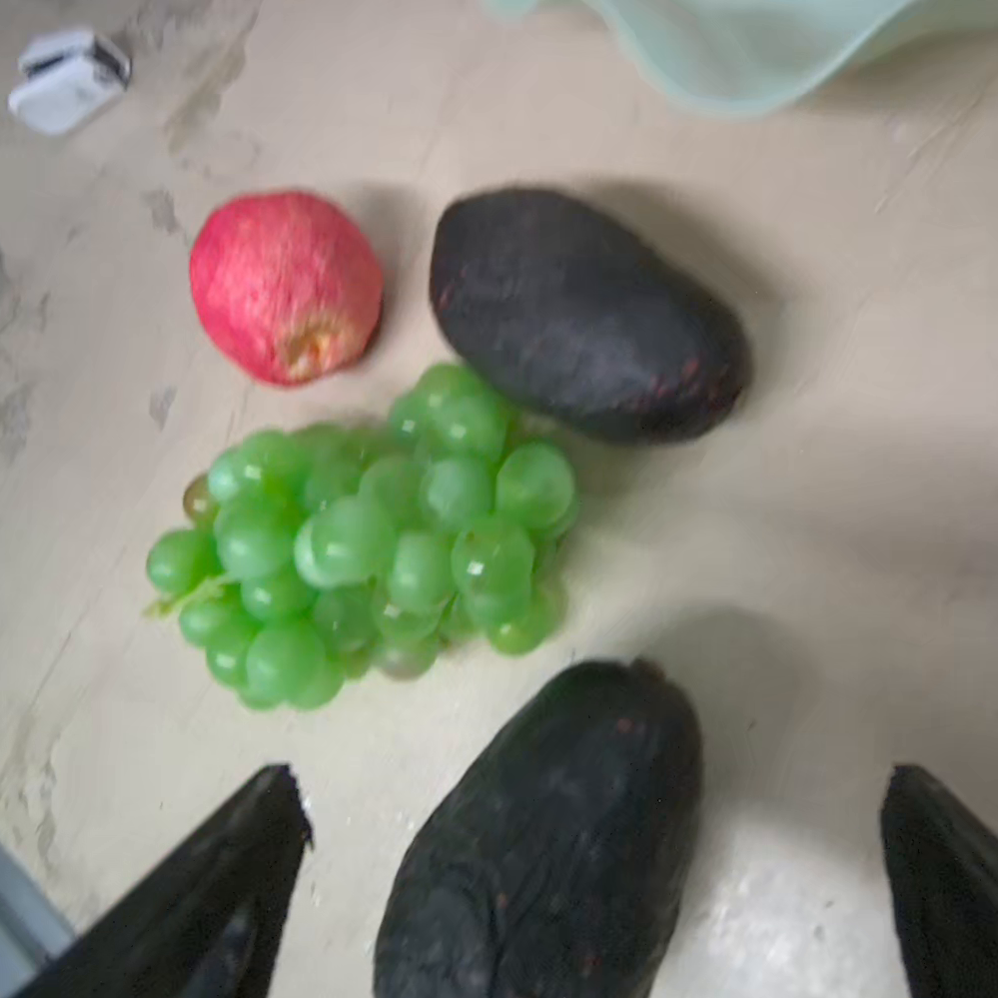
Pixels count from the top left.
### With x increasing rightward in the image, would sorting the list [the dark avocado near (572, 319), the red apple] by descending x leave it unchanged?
yes

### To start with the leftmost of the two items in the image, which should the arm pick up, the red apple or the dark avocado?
the red apple

